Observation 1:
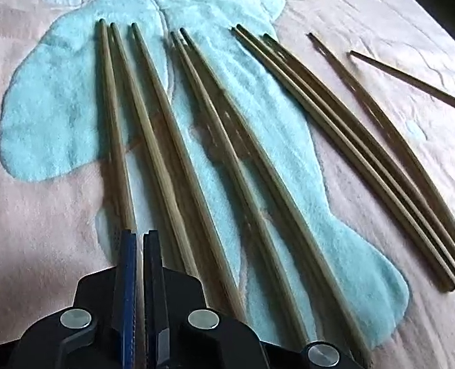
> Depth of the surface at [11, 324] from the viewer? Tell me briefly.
0.121 m, roughly.
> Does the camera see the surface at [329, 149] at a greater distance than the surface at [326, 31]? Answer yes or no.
No
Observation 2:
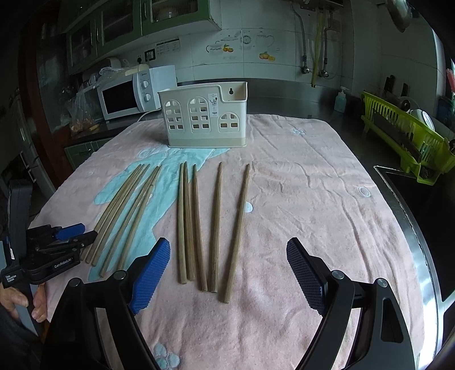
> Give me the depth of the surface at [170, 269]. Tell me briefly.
0.180 m.
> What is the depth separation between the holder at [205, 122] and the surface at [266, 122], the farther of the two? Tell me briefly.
0.158 m, approximately.
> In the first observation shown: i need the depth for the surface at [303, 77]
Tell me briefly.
That's 0.270 m.
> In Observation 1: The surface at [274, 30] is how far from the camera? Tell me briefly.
The surface at [274, 30] sits about 0.305 m away.
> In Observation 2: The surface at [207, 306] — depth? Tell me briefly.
About 0.148 m from the camera.
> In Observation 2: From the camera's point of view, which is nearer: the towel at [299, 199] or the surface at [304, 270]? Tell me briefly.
The surface at [304, 270], I think.
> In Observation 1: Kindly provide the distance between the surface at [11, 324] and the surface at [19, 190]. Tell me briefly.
I'd say 0.061 m.
